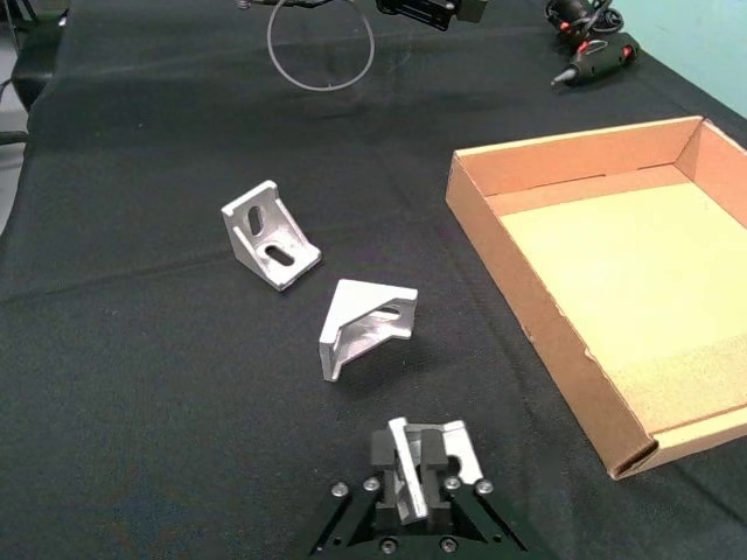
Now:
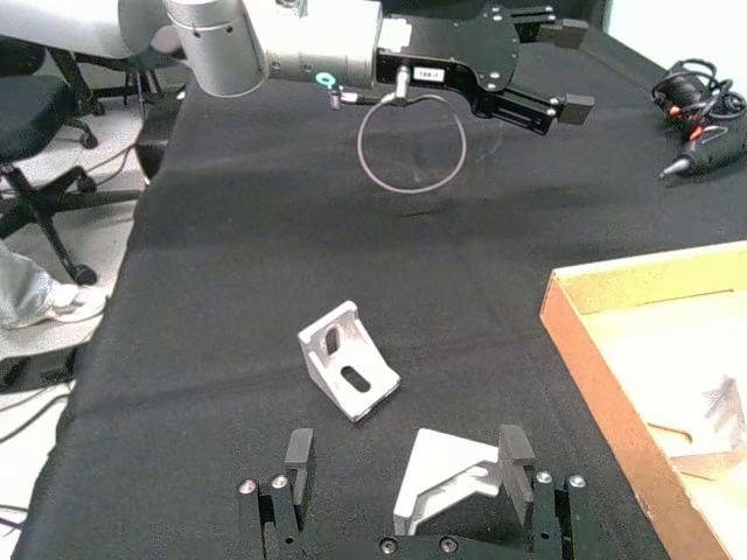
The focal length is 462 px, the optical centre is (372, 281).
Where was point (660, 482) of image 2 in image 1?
[539, 307]
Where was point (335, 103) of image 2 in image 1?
[242, 3]
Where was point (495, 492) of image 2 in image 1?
[409, 334]
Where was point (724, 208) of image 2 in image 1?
[601, 111]
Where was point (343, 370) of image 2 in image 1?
[267, 249]
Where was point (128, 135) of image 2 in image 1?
[4, 68]
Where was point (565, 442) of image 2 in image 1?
[467, 295]
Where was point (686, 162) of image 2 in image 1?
[573, 72]
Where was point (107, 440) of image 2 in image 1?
[31, 325]
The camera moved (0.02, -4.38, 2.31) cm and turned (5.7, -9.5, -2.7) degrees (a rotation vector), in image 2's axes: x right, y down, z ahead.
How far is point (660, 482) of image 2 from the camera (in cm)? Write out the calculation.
Same point in image 1: (539, 307)
Lens distortion: small
Without the rotation = (539, 307) rotated by (-5.7, 9.5, 2.7) degrees = (632, 368)
Shift in y = 368 - 482 = -114 px
Pixels from centre = 368 - 281 = 87 px
Depth = (focal length * move down - pixels from centre * move ahead) / shift = (462 * (-4.38) - 87 * 2.31) / (-114) = (-2023.56 - 200.97) / (-114) = -2224.53 / (-114) = 19.5 cm
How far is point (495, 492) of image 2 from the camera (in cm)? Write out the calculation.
Same point in image 1: (409, 334)
Lens distortion: small
Without the rotation = (409, 334) rotated by (-5.7, 9.5, 2.7) degrees = (485, 387)
Shift in y = 387 - 492 = -105 px
Pixels from centre = 387 - 281 = 106 px
Depth = (focal length * move down - pixels from centre * move ahead) / shift = (462 * (-4.38) - 106 * 2.31) / (-105) = (-2023.56 - 244.86) / (-105) = -2268.42 / (-105) = 21.6 cm
